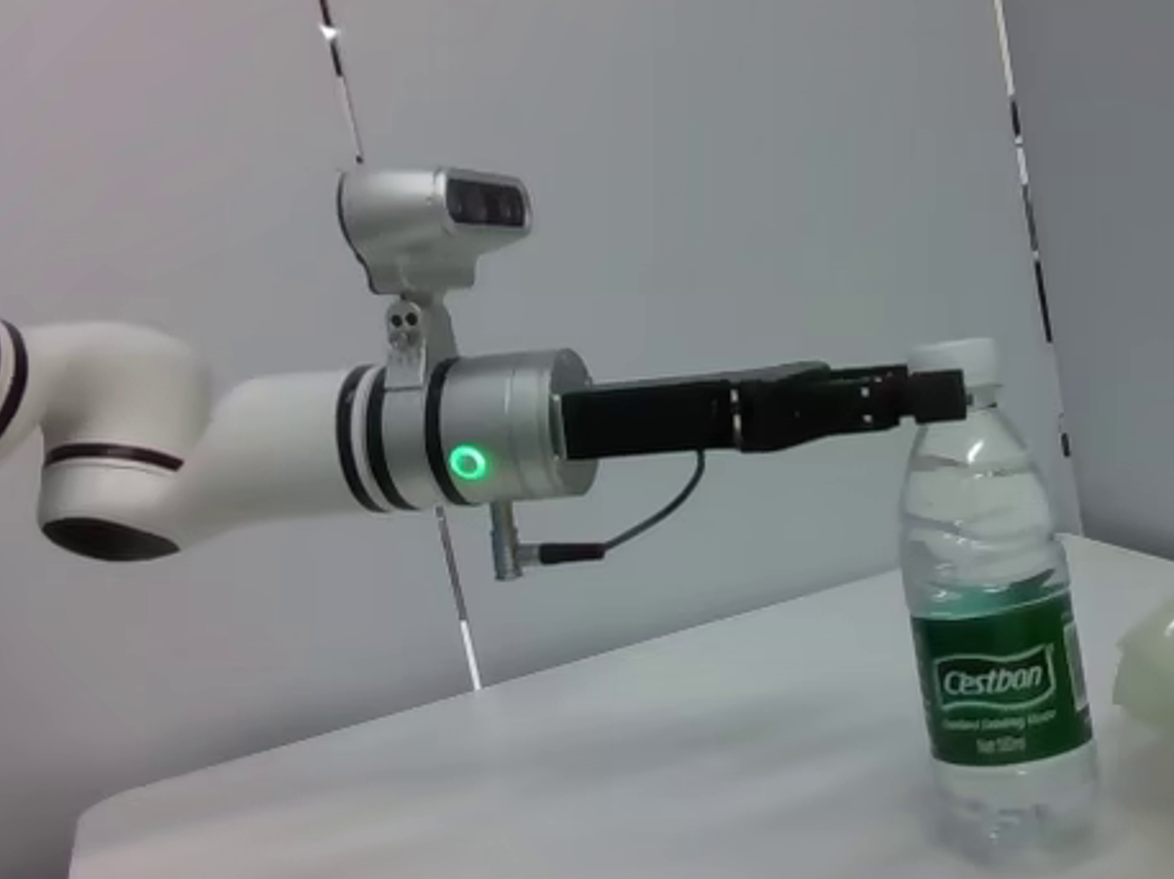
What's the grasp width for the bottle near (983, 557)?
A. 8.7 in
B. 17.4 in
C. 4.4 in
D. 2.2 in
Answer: D
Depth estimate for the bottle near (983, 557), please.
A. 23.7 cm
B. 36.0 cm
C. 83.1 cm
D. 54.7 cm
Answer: D
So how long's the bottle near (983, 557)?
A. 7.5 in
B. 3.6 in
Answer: A
